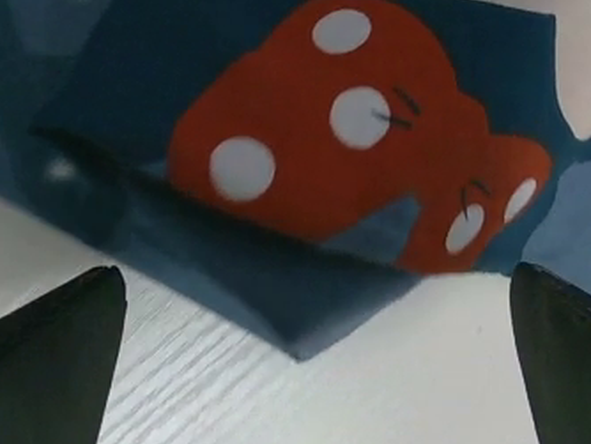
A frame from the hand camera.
Q: Depth-wise, pixel (36, 379) or pixel (176, 432): which comes first?
A: pixel (36, 379)
Q: Estimate the real-world distance between pixel (177, 324) and pixel (485, 216).
A: 82 mm
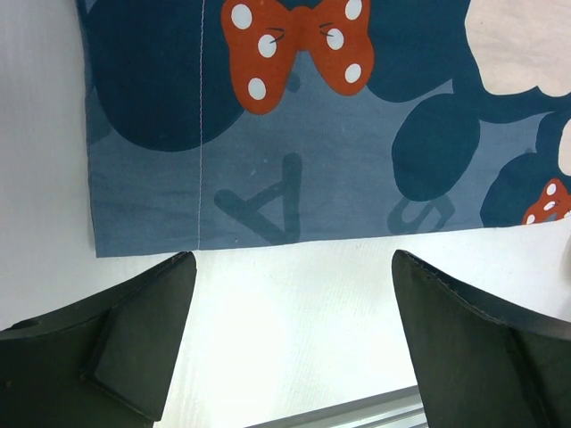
Q: Depth-wise, pixel (325, 253) or pixel (87, 226): which comes first?
A: pixel (87, 226)
Q: Estimate the real-world distance between pixel (87, 226) and pixel (146, 30).
A: 92 mm
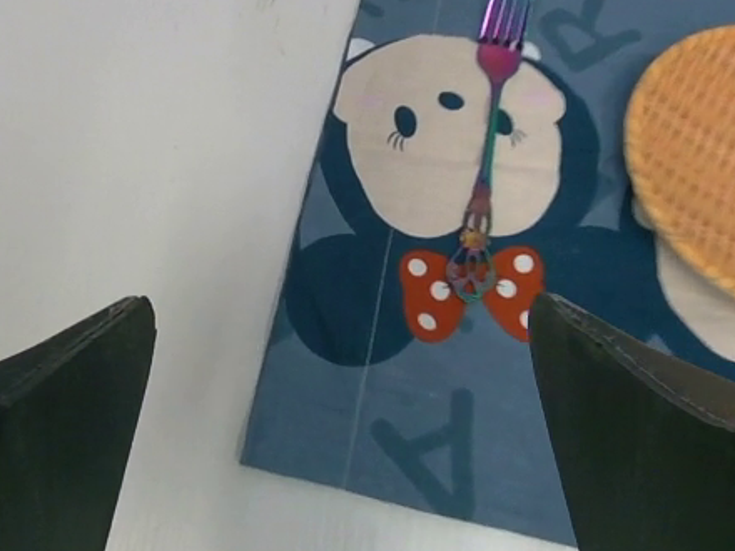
Q: Depth-wise, pixel (592, 423) or pixel (523, 237): which comes first?
A: pixel (592, 423)
Q: Estimate the real-world distance between pixel (725, 343) and pixel (592, 423).
A: 265 mm
